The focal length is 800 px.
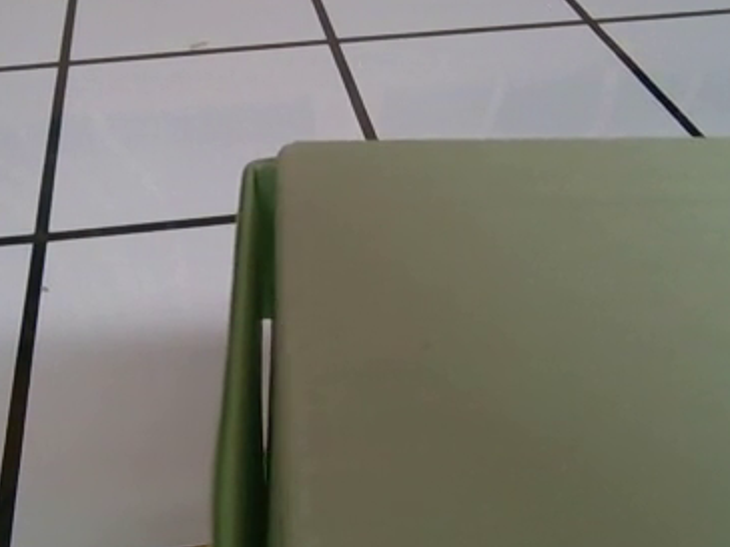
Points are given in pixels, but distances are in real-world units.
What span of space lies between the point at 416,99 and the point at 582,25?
0.087 m

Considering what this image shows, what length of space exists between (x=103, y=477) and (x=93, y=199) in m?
0.096

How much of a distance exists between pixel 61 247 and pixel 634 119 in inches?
7.17

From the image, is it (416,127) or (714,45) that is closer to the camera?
(416,127)

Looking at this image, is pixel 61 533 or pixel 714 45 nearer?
pixel 61 533

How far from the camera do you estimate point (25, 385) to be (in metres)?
0.170

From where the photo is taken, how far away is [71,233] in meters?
0.210

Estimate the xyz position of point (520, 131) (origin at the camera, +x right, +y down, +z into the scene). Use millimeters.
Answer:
(48, -44, 259)

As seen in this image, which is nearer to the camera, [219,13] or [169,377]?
[169,377]

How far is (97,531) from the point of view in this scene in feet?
0.477

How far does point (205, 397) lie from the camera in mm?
171

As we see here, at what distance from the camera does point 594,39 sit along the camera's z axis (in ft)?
1.010

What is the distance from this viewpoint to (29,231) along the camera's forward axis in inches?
8.27

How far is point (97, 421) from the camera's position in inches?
6.48

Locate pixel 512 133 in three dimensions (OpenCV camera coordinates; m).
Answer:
(0.045, -0.044, 0.257)

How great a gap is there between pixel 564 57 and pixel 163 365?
19.3cm

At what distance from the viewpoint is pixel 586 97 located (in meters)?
0.276
